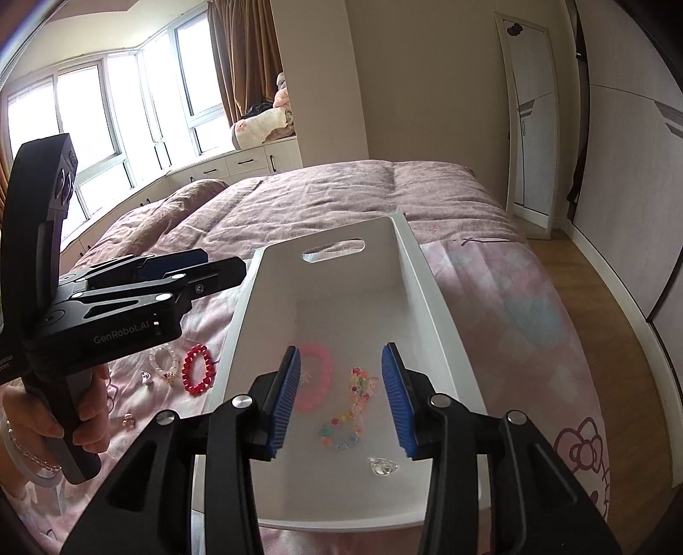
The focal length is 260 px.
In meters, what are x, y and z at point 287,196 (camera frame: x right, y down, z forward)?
(-0.150, -0.246, 0.696)

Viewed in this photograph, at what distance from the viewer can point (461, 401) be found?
0.412 ft

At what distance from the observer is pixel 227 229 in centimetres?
61.2

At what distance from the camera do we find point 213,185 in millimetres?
921

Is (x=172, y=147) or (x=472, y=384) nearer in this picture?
(x=472, y=384)

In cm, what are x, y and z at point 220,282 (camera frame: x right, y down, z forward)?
(-7.1, -0.1, 14.2)

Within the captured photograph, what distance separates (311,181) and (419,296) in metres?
0.636

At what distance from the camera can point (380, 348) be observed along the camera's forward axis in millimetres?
283

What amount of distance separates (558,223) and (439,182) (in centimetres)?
147.5

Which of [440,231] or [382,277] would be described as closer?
[382,277]

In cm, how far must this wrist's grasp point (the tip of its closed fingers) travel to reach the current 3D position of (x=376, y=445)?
13.5

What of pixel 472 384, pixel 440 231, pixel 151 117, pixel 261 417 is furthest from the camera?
pixel 151 117

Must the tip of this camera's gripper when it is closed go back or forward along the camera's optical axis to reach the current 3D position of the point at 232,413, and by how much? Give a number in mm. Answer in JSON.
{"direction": "back", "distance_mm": 60}

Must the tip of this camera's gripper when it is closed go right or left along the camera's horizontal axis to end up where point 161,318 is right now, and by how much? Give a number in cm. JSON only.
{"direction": "left", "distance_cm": 7.6}

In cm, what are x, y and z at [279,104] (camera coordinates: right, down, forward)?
(-42.8, -123.7, 146.9)

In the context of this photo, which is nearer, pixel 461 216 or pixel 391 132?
pixel 461 216

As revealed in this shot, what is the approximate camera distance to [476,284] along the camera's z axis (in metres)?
0.294

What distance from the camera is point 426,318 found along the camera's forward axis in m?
0.197

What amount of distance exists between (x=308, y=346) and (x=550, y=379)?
271mm

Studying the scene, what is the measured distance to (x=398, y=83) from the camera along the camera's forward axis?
1.055m

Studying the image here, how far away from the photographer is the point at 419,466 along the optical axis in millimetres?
178

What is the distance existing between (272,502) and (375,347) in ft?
0.643

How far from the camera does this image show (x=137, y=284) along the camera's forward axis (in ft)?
0.351

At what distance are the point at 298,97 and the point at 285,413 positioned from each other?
4.815 ft

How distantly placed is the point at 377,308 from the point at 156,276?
0.250 meters

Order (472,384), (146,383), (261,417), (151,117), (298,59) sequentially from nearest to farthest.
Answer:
(261,417) → (472,384) → (146,383) → (298,59) → (151,117)

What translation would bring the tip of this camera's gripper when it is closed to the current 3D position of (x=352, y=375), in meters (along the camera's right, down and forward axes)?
(0.011, 0.059, 0.135)
